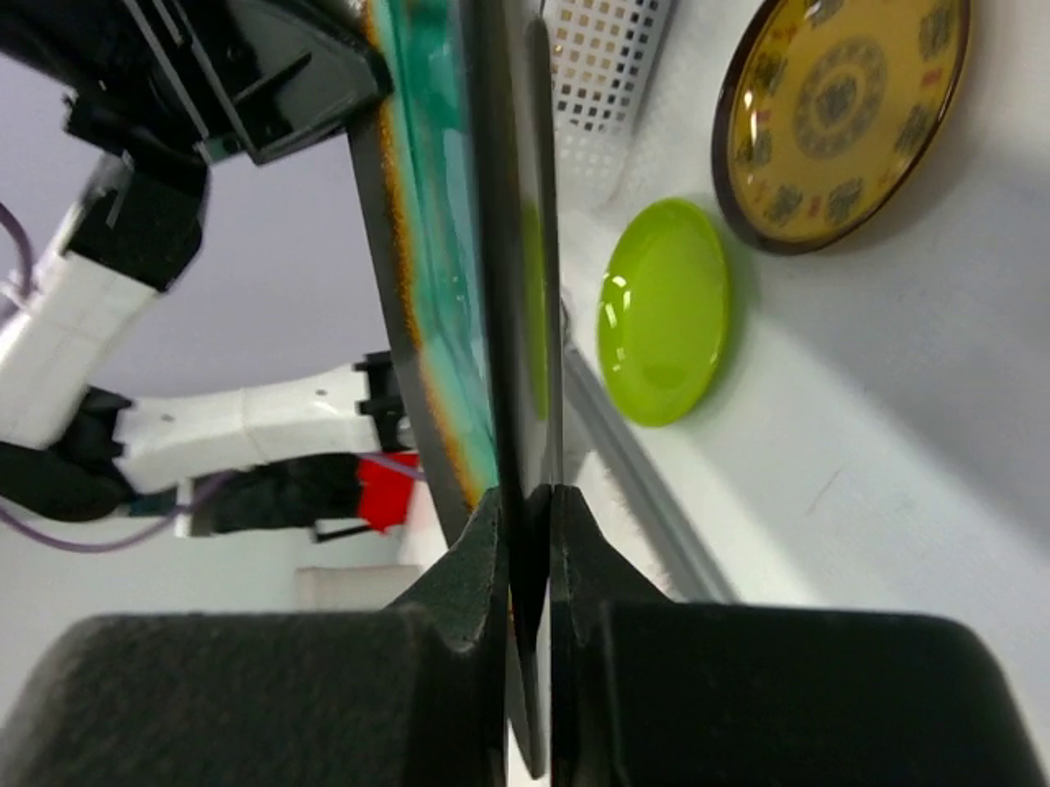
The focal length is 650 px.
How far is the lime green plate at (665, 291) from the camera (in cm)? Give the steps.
Actual size ≈ 14.7 cm
Edge pixels: (657, 426), (671, 198)
Size in the image = sqrt((671 - 657)^2 + (426 - 198)^2) = 228 px
Depth = focal length * actual size / size in the image = 650 * 14.7 / 228 = 41.9 cm
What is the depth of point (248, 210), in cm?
71.6
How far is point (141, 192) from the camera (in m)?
0.333
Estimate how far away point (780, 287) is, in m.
0.345
